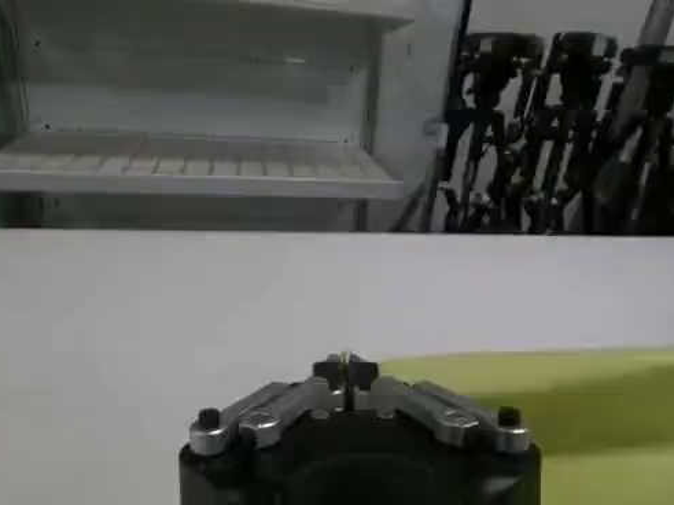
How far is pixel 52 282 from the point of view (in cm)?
36.9

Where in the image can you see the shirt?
[604, 400]

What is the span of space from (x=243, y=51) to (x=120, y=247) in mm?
892

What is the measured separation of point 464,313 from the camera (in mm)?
393

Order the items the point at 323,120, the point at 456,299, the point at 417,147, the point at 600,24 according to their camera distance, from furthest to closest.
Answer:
the point at 600,24 → the point at 323,120 → the point at 417,147 → the point at 456,299

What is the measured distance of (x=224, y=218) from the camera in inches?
51.36

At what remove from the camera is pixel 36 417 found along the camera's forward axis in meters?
0.241

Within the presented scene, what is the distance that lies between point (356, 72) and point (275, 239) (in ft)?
2.937

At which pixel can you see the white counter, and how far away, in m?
(84,331), 0.314 m

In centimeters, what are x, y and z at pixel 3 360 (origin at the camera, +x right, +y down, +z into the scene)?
(-21.4, 6.9, 27.7)

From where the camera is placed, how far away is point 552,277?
1.575 ft

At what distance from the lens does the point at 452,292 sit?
1.393 ft

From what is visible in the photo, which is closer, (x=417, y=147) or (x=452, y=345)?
(x=452, y=345)

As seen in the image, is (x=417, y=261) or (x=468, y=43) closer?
(x=417, y=261)

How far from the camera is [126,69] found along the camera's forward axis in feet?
3.671

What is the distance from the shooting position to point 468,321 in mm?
382

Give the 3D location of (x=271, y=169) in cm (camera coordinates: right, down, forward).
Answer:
(-14.9, -18.6, 101.7)

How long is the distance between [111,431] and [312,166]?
0.881 metres

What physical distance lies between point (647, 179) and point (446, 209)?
1.735ft
